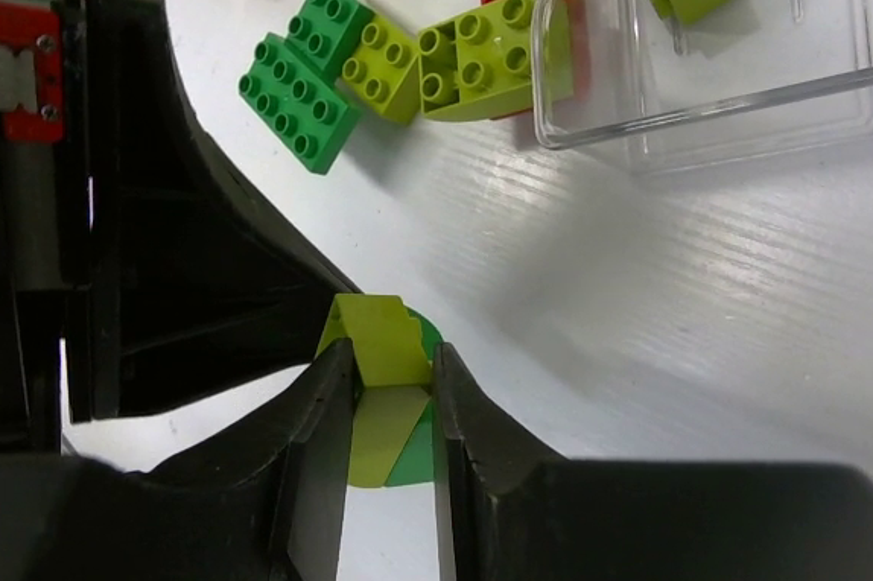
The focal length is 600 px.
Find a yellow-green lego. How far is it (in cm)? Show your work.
Location: (380, 70)
Edges: (367, 104), (411, 40)
Apparent span = √((411 − 367)² + (104 − 40)²) = 78 px
True span ≈ 3.0 cm
Distance = focal length × true span / apparent span = 600 × 3.0 / 78 = 23.1 cm
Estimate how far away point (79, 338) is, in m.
0.12
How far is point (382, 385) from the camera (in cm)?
13.7
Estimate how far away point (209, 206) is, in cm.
12.9
